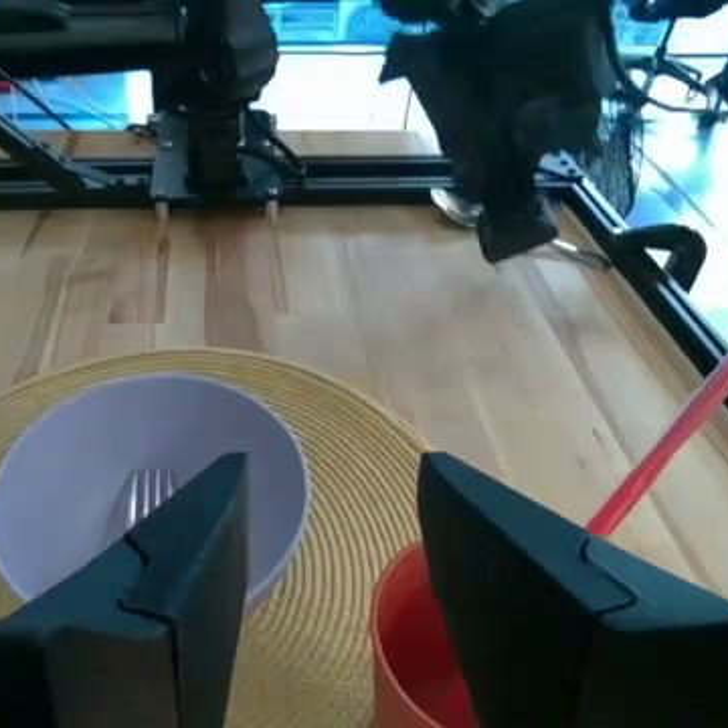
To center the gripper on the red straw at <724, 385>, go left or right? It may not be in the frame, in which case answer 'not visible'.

Right.

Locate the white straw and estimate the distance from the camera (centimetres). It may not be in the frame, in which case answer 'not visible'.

not visible

